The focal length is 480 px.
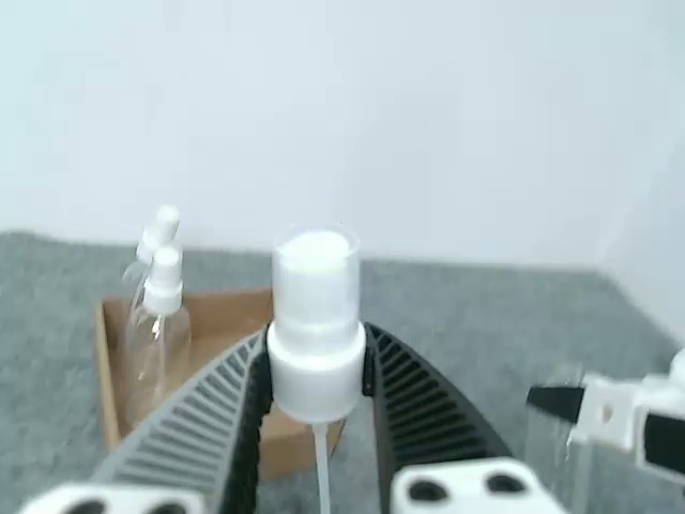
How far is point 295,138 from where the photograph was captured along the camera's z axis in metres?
0.612

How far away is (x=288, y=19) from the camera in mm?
508

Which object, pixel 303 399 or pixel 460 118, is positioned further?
pixel 460 118

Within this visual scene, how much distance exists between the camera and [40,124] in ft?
1.619

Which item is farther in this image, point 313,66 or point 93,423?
point 313,66

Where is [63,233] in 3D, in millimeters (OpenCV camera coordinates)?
(-332, -36, 583)

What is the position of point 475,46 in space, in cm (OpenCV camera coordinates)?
(16.9, -27.2, 60.7)

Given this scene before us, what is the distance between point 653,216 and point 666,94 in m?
0.189

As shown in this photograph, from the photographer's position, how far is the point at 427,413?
0.094 metres

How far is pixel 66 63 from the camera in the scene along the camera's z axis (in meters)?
0.469

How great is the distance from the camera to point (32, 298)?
462 mm

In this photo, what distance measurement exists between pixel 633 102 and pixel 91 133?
74.1 cm

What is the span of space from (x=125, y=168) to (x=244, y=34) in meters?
0.202

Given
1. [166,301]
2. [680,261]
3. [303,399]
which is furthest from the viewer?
[680,261]

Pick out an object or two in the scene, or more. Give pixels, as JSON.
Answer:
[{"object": "thin tube", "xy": [320, 472]}]

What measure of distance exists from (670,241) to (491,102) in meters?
0.373

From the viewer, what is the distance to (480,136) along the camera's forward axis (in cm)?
68.3

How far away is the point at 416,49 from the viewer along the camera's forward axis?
23.19 inches
